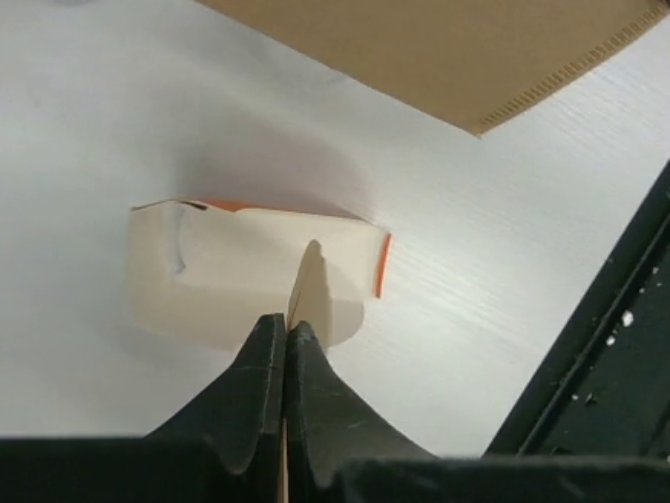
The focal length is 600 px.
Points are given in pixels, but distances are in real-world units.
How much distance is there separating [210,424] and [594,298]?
1.260 ft

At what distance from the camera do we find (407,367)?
414 mm

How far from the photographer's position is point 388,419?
0.417 meters

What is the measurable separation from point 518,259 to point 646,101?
5.09 inches

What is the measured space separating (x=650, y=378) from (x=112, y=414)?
0.369 meters

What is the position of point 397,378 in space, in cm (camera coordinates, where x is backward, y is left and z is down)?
(-41.4, -4.2, 8.7)

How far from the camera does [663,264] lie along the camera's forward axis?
41.4 centimetres

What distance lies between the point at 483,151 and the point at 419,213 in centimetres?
5.8

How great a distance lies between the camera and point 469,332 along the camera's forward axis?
1.358 feet

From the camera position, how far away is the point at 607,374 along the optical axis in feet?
1.372

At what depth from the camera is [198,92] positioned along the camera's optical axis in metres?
0.391

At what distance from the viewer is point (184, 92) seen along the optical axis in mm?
390

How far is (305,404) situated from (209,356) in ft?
1.080

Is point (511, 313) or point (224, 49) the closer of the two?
point (224, 49)

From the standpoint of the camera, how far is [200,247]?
398 millimetres

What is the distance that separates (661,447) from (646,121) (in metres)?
0.218

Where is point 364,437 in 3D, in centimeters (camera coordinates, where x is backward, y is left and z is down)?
(-8.0, -0.4, 2.5)

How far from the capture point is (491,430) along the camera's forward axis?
42.1 cm

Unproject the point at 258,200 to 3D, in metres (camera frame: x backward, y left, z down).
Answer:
(-0.399, 0.052, -0.034)
